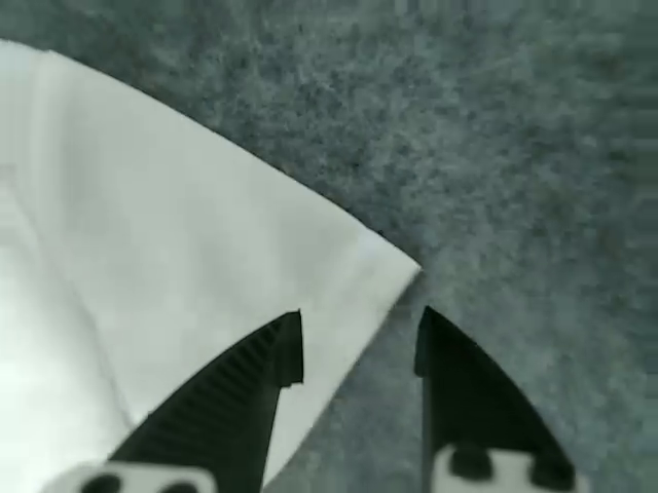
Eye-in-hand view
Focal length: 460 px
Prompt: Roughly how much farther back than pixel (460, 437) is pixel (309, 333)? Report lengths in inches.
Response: 2

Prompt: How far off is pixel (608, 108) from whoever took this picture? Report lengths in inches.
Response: 4

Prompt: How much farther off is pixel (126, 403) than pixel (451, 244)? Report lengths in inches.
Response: 1

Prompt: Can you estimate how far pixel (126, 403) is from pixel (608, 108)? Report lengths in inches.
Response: 6

